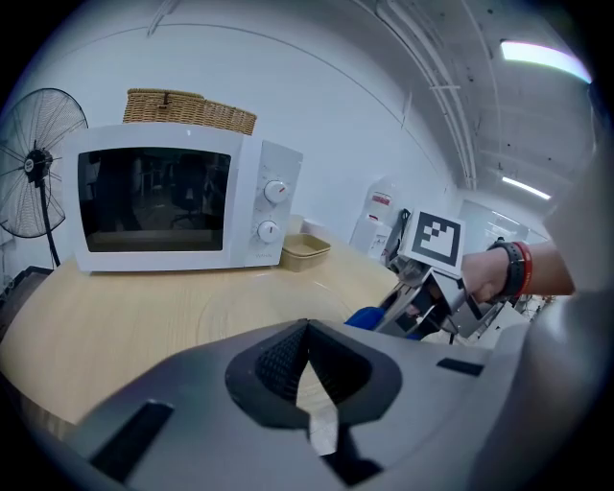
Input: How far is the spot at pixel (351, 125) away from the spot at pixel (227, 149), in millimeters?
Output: around 1479 millimeters
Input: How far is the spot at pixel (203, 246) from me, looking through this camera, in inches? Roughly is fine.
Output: around 9 inches
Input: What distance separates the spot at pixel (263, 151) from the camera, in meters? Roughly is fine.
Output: around 0.21 meters
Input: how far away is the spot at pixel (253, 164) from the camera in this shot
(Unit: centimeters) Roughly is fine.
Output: around 20 centimeters
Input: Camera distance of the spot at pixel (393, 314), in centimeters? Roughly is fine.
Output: around 14 centimeters
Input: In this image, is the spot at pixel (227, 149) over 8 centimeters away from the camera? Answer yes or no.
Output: yes
